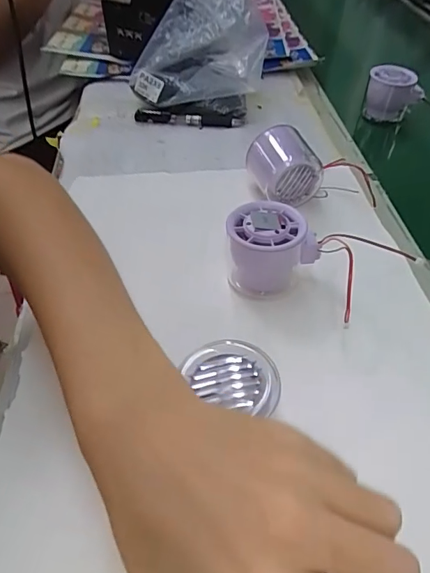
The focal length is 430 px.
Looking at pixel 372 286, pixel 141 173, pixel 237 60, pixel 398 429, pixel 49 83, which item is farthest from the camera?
pixel 49 83

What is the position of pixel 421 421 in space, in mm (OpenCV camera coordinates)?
(137, 89, 279)

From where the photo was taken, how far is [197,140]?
0.537 meters

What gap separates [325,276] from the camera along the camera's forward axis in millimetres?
345

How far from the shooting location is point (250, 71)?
0.520 metres

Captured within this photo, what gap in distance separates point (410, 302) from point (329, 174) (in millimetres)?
180

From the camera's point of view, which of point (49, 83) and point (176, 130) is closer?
point (176, 130)

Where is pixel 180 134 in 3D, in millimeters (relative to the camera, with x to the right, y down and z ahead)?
(-42, -184, 541)

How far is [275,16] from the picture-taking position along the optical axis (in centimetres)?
87.5

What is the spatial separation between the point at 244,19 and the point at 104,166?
25.0 centimetres

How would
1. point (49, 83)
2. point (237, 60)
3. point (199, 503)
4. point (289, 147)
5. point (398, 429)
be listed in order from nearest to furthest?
point (199, 503) < point (398, 429) < point (289, 147) < point (237, 60) < point (49, 83)

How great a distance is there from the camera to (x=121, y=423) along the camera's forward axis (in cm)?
16.0

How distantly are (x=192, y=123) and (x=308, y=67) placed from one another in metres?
0.250

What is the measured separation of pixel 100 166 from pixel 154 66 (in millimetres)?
173

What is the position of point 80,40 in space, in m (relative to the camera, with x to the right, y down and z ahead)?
(-0.230, -0.419, 0.777)

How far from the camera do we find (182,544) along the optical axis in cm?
13.4

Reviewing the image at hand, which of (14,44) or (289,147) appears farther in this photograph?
(14,44)

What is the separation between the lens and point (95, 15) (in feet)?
2.927

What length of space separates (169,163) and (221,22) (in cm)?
19.5

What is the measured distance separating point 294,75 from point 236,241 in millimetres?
463

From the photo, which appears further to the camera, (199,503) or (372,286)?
(372,286)

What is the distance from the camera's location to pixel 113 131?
54.1 centimetres

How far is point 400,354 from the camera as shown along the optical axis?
0.989 ft
